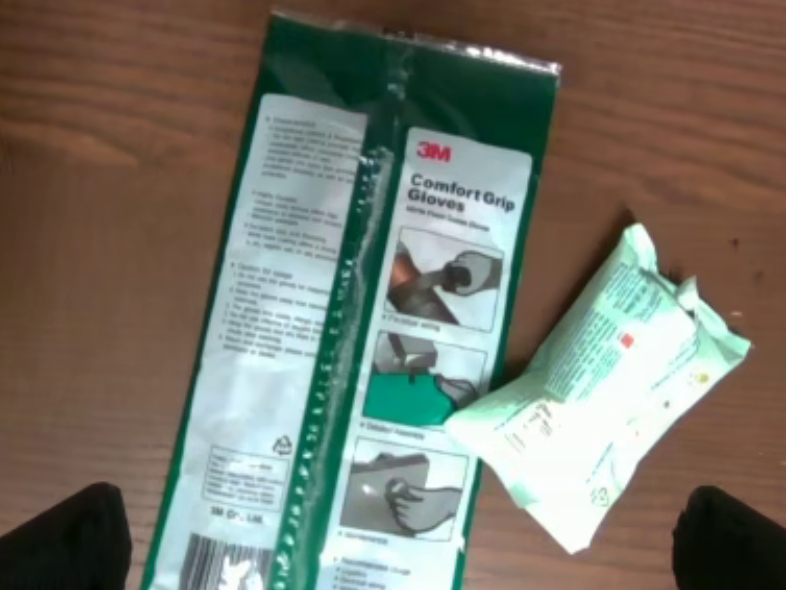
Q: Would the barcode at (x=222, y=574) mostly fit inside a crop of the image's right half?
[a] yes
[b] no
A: [b] no
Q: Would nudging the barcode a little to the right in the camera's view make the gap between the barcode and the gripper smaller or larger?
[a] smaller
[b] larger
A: [a] smaller
